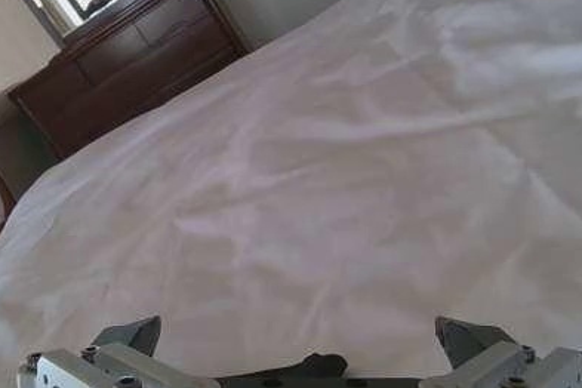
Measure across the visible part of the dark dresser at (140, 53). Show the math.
Real size ~ 114.6 cm
Edges: (31, 118), (220, 7)
Size in pixels = sqrt((220 - 31)**2 + (118 - 7)**2) = 219 px
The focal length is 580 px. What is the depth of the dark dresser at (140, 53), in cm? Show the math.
Depth = focal length * real size / size in pixels = 580 * 114.6 / 219 = 303.5 cm
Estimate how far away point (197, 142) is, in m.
0.942
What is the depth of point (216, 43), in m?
2.923
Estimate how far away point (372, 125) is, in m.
0.611
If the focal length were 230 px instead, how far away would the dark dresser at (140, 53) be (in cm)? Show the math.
Depth = focal length * real size / size in pixels = 230 * 114.6 / 219 = 120.4 cm
